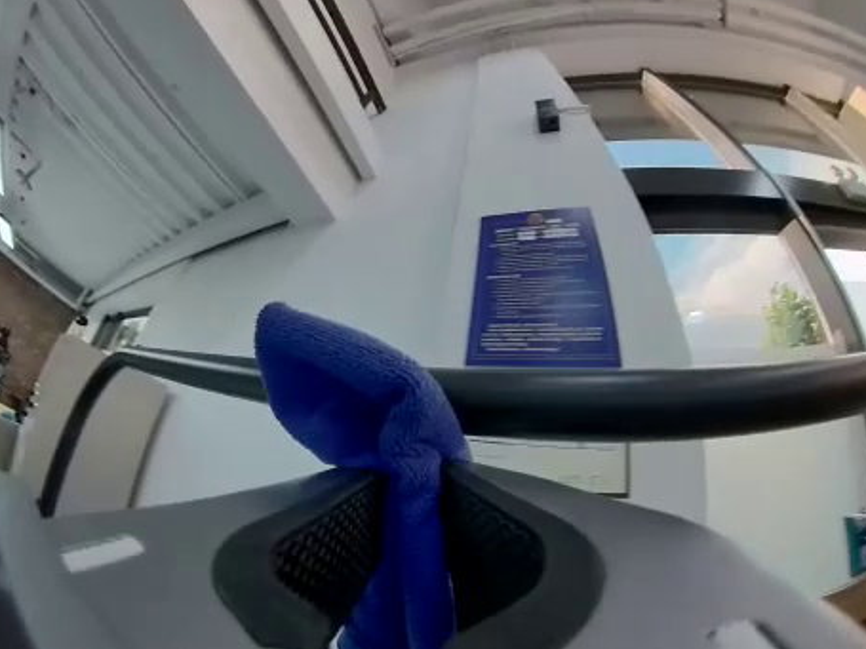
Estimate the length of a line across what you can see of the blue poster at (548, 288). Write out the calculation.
Actual span ≈ 28.6 cm
Edges: (474, 288), (608, 288)
Span in pixels = 608 - 474 = 134 px
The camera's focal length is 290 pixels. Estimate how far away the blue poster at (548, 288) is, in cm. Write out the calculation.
Distance from the camera = focal length × actual span / span in pixels = 290 × 28.6 / 134 = 61.9 cm
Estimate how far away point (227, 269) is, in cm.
126.9
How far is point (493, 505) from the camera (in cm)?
7.2
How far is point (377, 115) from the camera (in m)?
1.707
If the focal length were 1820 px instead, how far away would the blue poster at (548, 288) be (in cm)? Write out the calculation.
Distance from the camera = focal length × actual span / span in pixels = 1820 × 28.6 / 134 = 388.4 cm
